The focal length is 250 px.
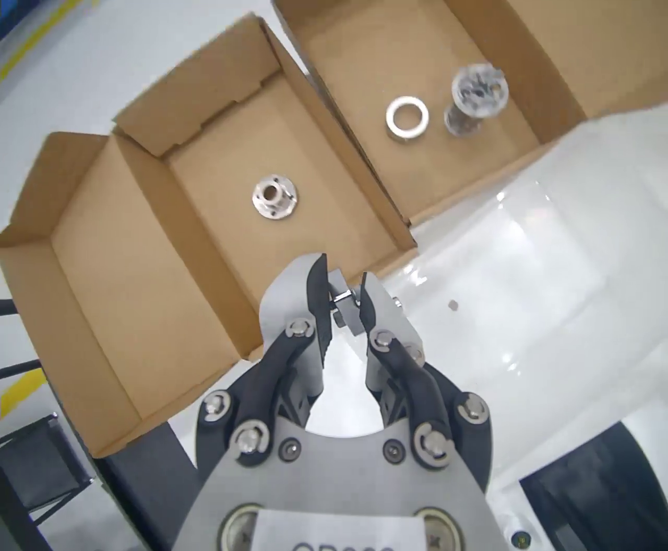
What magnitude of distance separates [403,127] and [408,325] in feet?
0.971

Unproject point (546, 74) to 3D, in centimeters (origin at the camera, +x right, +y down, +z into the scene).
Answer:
(23.1, -21.7, 24.0)

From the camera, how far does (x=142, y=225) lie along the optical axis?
0.272 metres

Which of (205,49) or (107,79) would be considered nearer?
(205,49)

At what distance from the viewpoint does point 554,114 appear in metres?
0.256

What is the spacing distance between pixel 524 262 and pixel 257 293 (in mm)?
336

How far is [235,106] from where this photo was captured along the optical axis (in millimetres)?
317

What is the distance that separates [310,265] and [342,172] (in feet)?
0.748

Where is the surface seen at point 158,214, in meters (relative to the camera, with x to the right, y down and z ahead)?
(-0.190, -0.069, 0.269)

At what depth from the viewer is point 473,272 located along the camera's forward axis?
0.998 ft

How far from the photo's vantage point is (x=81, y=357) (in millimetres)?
307

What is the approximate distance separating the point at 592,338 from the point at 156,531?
1657 mm

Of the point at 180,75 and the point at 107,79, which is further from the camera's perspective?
the point at 107,79

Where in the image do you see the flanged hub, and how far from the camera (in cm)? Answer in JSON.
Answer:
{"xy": [274, 196], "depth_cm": 31.4}

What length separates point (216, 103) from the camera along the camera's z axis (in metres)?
0.300

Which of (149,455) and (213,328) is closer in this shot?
(213,328)

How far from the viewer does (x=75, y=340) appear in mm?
309

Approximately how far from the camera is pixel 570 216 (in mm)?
289
